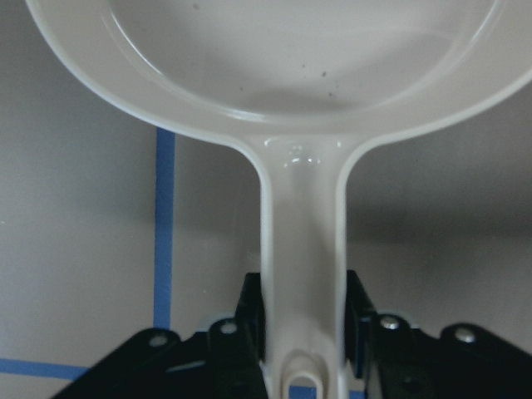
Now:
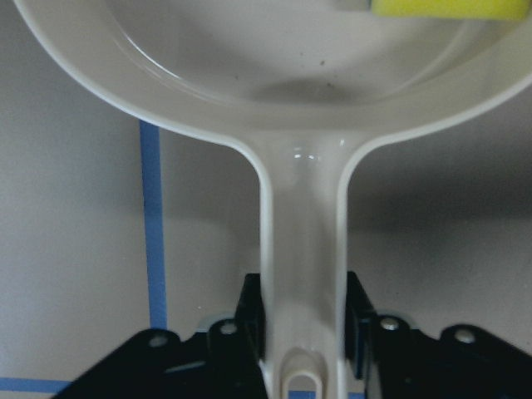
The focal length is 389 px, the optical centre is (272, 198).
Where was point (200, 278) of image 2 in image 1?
[205, 285]
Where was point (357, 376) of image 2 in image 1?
on the gripper
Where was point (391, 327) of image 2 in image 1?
on the gripper
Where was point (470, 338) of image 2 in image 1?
on the gripper
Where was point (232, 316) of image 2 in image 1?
on the gripper
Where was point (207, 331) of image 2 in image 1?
on the gripper
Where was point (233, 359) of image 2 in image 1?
on the gripper
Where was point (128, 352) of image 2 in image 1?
on the gripper
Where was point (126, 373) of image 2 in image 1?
on the gripper
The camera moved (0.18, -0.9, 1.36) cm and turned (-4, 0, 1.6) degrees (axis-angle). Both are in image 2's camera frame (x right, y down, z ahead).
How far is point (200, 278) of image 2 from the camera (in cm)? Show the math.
Match in image 1: (205, 285)
Lens distortion: small
Without the rotation = (205, 285) rotated by (4, 0, -1.6) degrees = (208, 259)
Disparity in y = 259 - 278 = -19 px
Pixels from centre = 259 - 198 = 61 px
Depth = (focal length × move down - pixels from centre × move ahead) / disparity = (389 × (-0.9) - 61 × 1.36) / (-19) = (-350.1 - 82.96) / (-19) = -433.06 / (-19) = 22.8 cm
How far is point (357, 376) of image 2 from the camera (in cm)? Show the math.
Match in image 1: it moves with the camera, so can't triangulate
Depth by eye ≈ 12.2 cm
